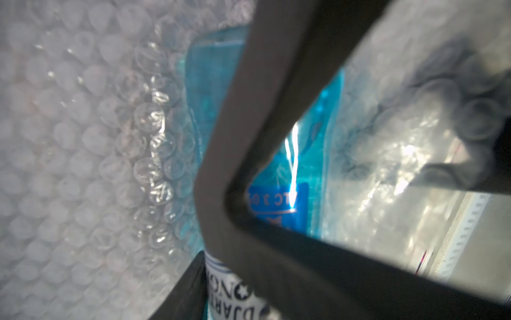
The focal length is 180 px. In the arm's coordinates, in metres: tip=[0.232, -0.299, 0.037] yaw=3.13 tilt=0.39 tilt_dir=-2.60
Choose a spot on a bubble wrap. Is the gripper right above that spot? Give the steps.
Bubble wrap: pixel (69, 166)
Where the gripper would land: (245, 232)
Offset right in the image: about -0.078 m
Offset up in the image: about 0.050 m
Image right, in the arm's axes = (cos(yaw), sin(yaw)) = (cos(3.13), sin(3.13)) = (-1.000, 0.012)
Image up, in the arm's axes = (-sin(yaw), cos(yaw)) = (-0.012, -1.000)
Move = offset right * image right + offset up * image up = -0.078 * (-1.000, 0.012) + 0.050 * (-0.012, -1.000) = (0.077, -0.051) m
Target = tip + move = (0.232, -0.299) + (0.077, -0.051) = (0.309, -0.350) m
Length of the move = sqrt(0.077^2 + (-0.051)^2) = 0.092 m
Lined up (within 0.02 m)? 0.092 >= 0.02, so no
